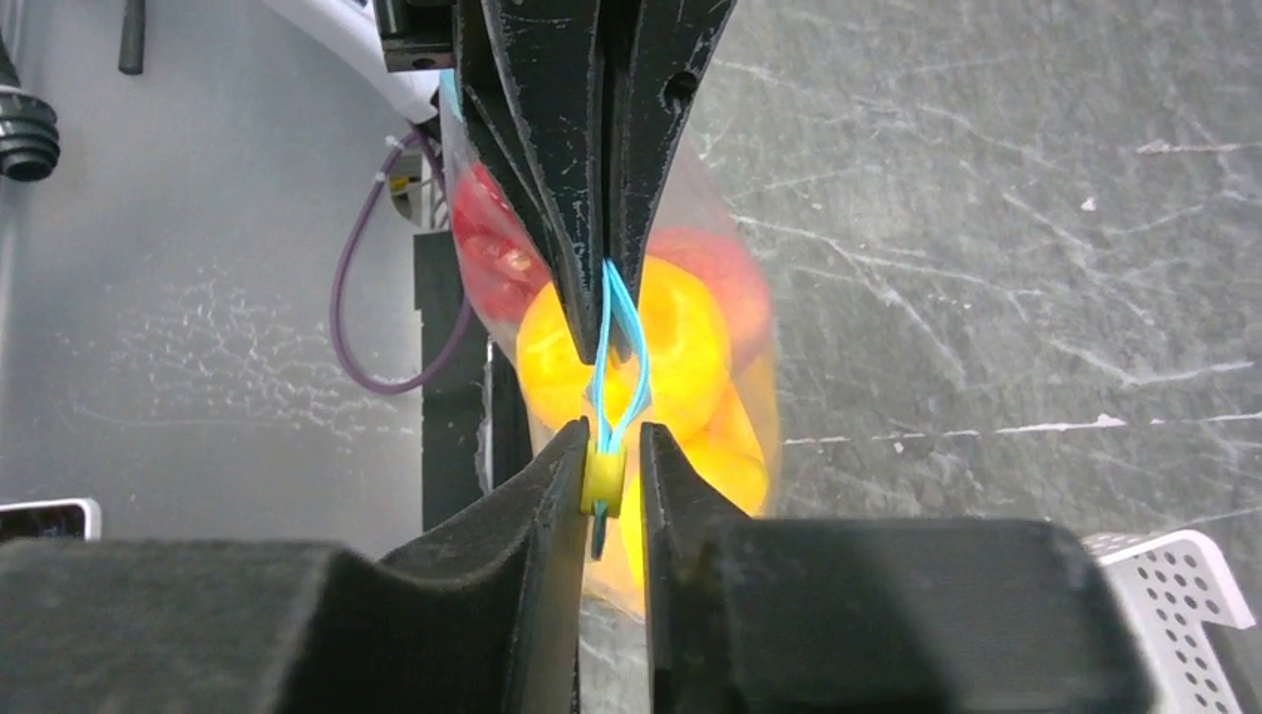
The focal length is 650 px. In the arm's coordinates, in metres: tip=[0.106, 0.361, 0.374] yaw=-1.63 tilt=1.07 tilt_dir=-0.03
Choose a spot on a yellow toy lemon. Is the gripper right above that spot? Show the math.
Yellow toy lemon: pixel (549, 357)
Where the gripper would land: (667, 468)
Offset right in the picture ≈ -0.029 m
Offset up in the picture ≈ 0.030 m
Picture right, in the arm's axes = (cos(yaw), sin(yaw)) = (cos(-1.63), sin(-1.63)) = (-0.059, -0.998)
Picture up, in the arm's axes = (-sin(yaw), cos(yaw)) = (0.998, -0.059)
Move = offset right * picture right + offset up * picture up = -0.029 * (-0.059, -0.998) + 0.030 * (0.998, -0.059) = (0.032, 0.027) m
New position = tip + move = (0.106, 0.361) + (0.032, 0.027) = (0.138, 0.388) m
Distance to move = sqrt(0.032^2 + 0.027^2) = 0.042 m
Lined up (within 0.02 m)? 0.042 >= 0.02, so no
